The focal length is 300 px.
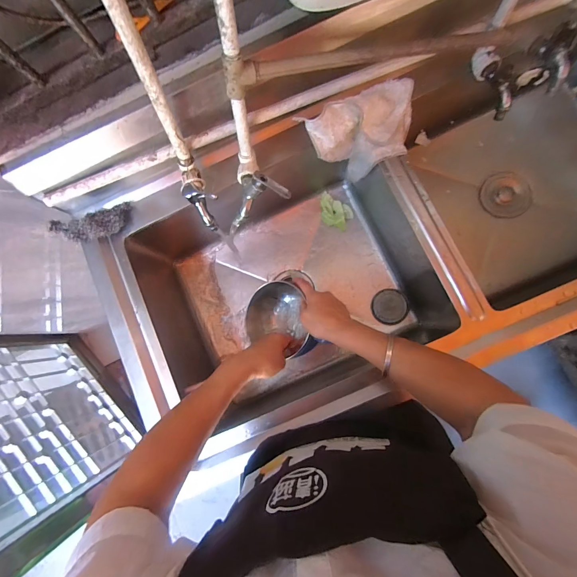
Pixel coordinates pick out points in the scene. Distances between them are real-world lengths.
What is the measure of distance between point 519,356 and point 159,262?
1.308 meters

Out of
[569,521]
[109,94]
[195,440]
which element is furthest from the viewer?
[109,94]

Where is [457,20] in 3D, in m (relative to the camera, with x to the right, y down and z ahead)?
(0.298, -0.473, 0.533)

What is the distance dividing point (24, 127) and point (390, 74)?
626 millimetres

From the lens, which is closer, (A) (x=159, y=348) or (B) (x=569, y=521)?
(B) (x=569, y=521)

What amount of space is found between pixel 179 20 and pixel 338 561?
0.704 m

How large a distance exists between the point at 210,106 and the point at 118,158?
17.6 cm

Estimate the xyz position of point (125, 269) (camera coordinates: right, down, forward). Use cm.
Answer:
(-31.0, -3.7, 57.4)

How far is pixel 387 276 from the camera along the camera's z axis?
0.739m

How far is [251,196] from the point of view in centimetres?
51.3

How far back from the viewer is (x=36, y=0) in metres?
0.434

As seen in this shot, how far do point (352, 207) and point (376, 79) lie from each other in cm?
28.5

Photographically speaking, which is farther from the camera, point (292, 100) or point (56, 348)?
point (56, 348)

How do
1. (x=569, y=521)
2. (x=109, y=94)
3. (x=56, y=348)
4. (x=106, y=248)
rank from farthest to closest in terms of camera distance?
(x=56, y=348) → (x=106, y=248) → (x=109, y=94) → (x=569, y=521)

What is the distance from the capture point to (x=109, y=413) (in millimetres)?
1190

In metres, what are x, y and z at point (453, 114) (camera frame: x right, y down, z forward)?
(0.357, -0.376, 0.654)

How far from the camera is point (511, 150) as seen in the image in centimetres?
78.1

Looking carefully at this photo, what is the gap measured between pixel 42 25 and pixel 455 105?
2.430 feet

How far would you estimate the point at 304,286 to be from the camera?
53.5 cm

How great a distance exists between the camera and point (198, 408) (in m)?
0.376

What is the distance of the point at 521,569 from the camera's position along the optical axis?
173mm

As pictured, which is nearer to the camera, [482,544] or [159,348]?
[482,544]

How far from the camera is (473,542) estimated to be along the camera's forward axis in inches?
7.21
